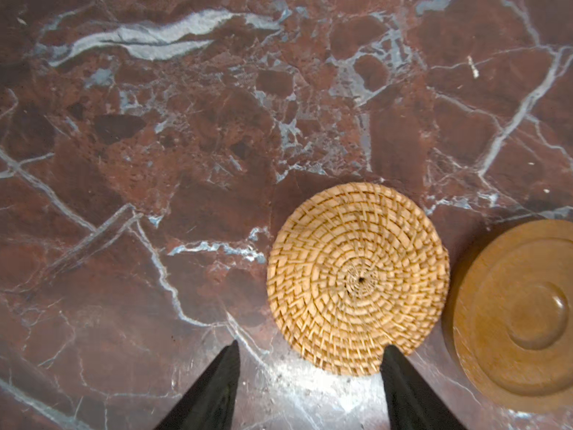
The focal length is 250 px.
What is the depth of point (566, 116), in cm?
14.6
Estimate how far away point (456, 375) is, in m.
0.16
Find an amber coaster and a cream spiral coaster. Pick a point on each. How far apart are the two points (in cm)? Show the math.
Amber coaster: at (537, 316), depth ≈ 14.8 cm
Cream spiral coaster: at (359, 263), depth ≈ 14.3 cm
Offset in the image plane ≈ 11.2 cm
Depth offset = 14.8 - 14.3 = 0.5 cm
Straight-line distance = sqrt(offset in the image plane^2 + depth offset^2) = sqrt(11.2^2 + 0.5^2) = 11.2 cm
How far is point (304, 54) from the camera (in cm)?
13.7
